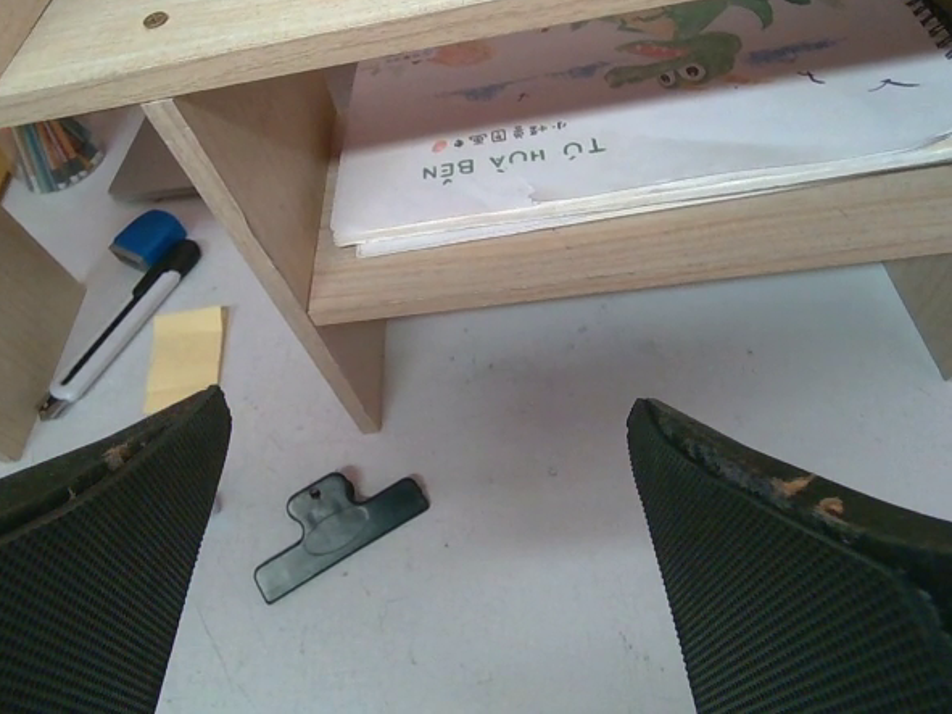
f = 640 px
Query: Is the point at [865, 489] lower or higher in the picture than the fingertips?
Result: lower
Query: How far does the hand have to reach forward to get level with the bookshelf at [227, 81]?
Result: ~9.7 centimeters
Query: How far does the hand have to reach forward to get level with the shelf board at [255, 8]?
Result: ~11.8 centimeters
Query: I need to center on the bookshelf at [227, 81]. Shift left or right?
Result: left
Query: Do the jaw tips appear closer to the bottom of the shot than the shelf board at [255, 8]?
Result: yes
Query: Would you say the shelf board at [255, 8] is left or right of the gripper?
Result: left
